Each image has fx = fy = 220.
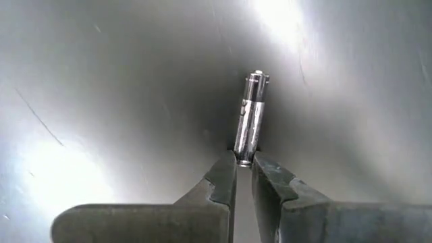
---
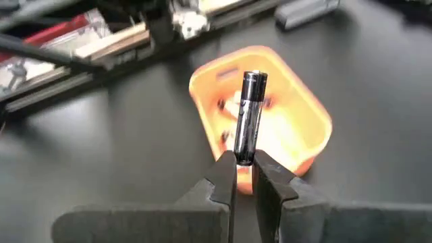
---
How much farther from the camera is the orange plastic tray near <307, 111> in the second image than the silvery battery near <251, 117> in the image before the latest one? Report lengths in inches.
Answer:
4.7 inches
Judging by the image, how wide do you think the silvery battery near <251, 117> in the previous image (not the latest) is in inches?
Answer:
around 0.4 inches
